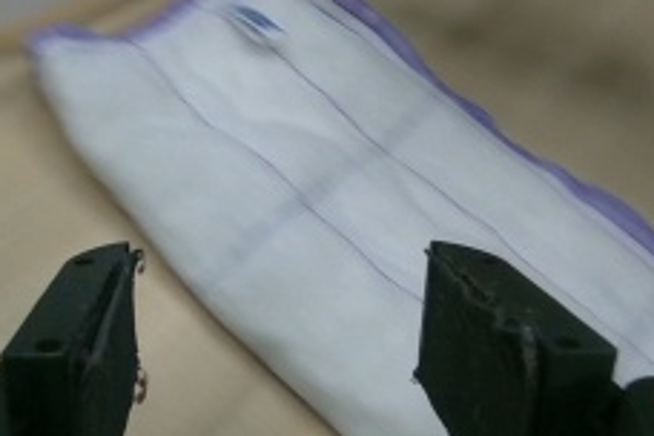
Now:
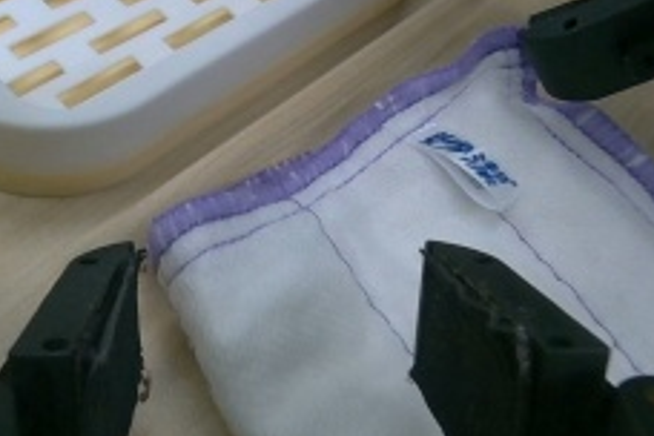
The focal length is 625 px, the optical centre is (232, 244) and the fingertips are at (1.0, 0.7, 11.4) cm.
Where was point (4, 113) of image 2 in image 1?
out of view
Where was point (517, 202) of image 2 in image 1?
[286, 42]
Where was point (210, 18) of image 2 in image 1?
out of view
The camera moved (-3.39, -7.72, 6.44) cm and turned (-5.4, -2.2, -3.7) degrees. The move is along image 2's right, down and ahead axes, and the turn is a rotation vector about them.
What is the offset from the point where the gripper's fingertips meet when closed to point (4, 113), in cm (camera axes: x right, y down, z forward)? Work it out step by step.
Same point in image 1: out of view, so can't triangulate
Depth ≈ 11.8 cm
Right of the camera = (x - centre x) * depth / focal length = (4 - 232) * 11.8 / 625 = -4.3 cm
Down from the camera = (y - centre y) * depth / focal length = (113 - 244) * 11.8 / 625 = -2.5 cm
Offset = (right, down, depth) - fingertips = (-4.3, -2.5, 11.8) - (1.0, 0.7, 11.4) = (-5.3, -3.2, 0.4) cm
Between the fingers? no
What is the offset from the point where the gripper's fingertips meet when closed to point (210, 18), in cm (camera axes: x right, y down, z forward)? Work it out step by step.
Same point in image 1: out of view, so can't triangulate
Depth ≈ 15.8 cm
Right of the camera = (x - centre x) * depth / focal length = (210 - 232) * 15.8 / 625 = -0.6 cm
Down from the camera = (y - centre y) * depth / focal length = (18 - 244) * 15.8 / 625 = -5.7 cm
Offset = (right, down, depth) - fingertips = (-0.6, -5.7, 15.8) - (1.0, 0.7, 11.4) = (-1.6, -6.4, 4.4) cm
Between the fingers? no
